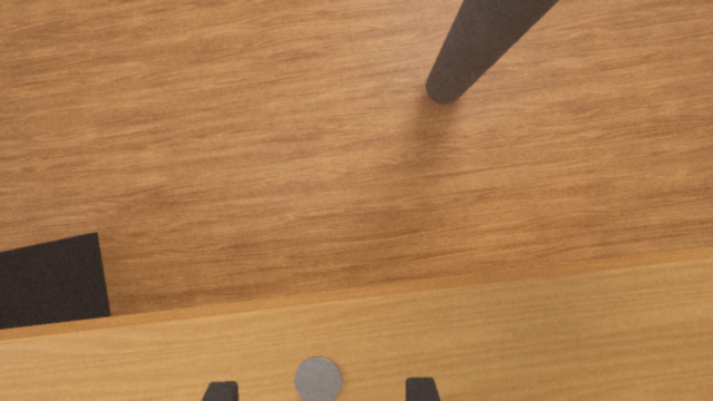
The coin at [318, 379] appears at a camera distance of two hundred fifty-eight millimetres.
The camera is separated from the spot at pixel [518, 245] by one thousand one hundred fifty-two millimetres.
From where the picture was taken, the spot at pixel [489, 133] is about one thousand one hundred forty millimetres away.
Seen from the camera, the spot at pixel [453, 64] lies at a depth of seven hundred seventy-one millimetres.
